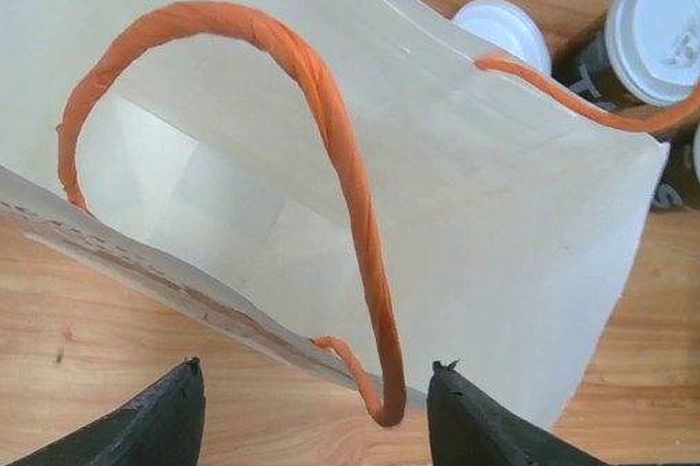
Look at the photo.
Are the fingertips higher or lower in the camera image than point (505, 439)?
higher
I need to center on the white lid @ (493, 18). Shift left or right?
right
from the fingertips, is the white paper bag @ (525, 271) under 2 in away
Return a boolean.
false
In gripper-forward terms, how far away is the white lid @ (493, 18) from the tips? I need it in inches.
14.8
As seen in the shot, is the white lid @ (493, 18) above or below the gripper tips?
above
